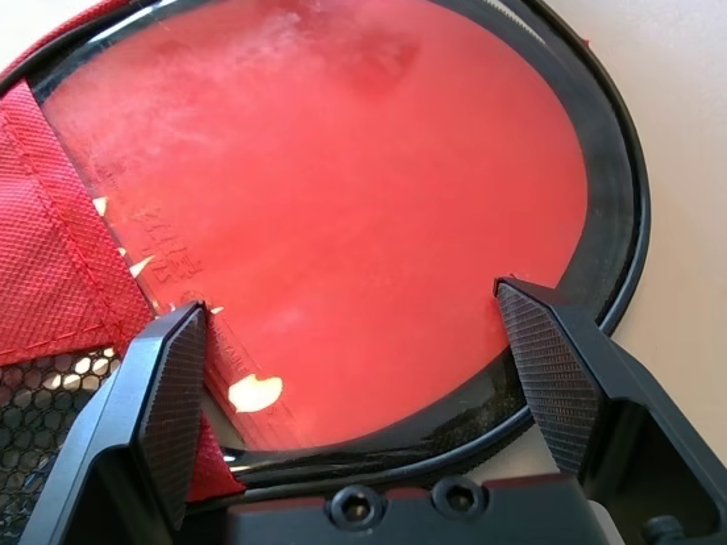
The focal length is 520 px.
Estimate how far from the lens the surface at (224,419) is. 11.7cm
Need depth of the surface at (163,378) from the camera. 8.8cm
Which has more distance from the camera: the surface at (235,184) or the surface at (90,419)? The surface at (235,184)
Would you say the surface at (256,332) or the surface at (441,82) is farther from the camera? The surface at (441,82)
How far off is the surface at (20,317) from whoever took this picture? 12.2cm
